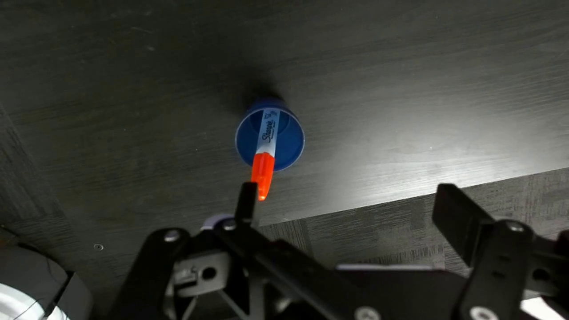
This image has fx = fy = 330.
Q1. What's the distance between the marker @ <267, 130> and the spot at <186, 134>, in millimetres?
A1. Straight line: 122 millimetres.

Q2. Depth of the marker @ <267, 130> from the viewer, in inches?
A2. Roughly 14.7 inches.

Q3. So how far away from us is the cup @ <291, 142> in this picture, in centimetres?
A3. Close to 39.2 centimetres.

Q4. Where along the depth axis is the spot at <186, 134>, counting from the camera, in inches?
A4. Approximately 16.9 inches.

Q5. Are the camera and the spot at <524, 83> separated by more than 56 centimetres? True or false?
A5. false

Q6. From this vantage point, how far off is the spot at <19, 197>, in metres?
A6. The spot at <19, 197> sits about 1.269 metres away.

